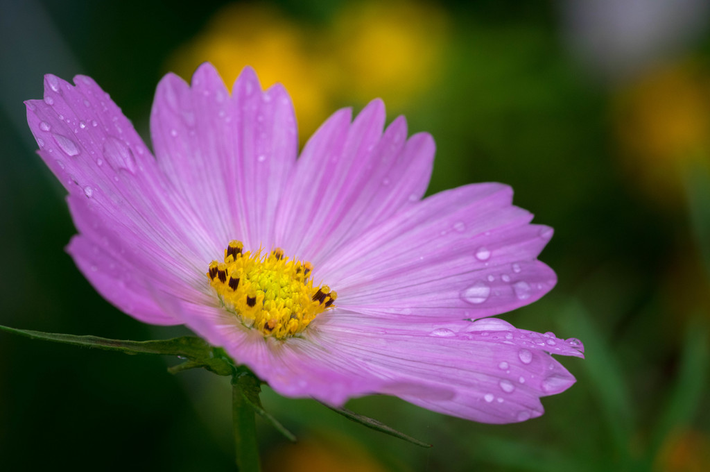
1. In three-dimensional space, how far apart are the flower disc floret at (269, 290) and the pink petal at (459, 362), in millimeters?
26 mm.
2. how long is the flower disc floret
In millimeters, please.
14 mm.
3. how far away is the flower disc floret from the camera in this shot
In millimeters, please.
125 mm.
